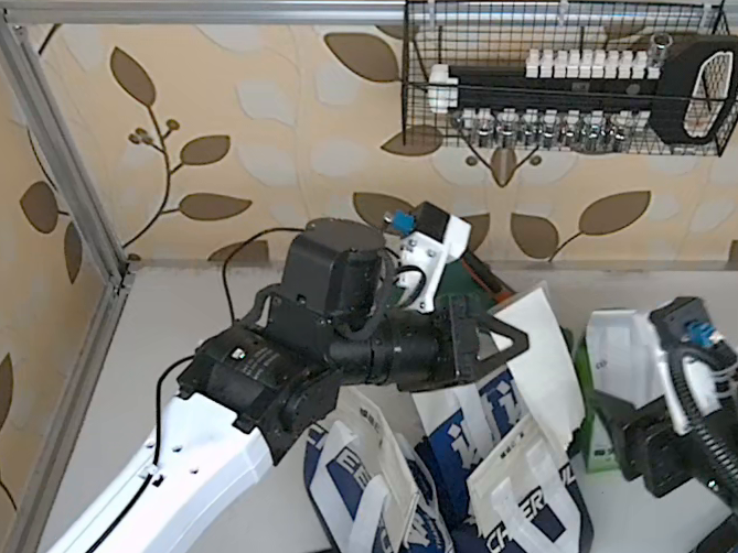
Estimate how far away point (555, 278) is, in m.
1.235
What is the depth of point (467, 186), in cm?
114.0
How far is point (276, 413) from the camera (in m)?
0.497
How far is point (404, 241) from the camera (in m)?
0.649
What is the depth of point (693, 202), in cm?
117.6
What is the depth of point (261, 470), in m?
0.508
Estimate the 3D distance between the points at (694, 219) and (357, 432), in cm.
68.0
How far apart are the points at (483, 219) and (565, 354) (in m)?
0.517
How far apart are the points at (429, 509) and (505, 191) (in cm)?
52.4
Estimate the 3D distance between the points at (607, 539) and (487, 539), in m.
0.228
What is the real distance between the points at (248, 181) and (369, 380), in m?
0.650
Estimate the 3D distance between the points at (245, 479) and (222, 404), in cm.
4.8
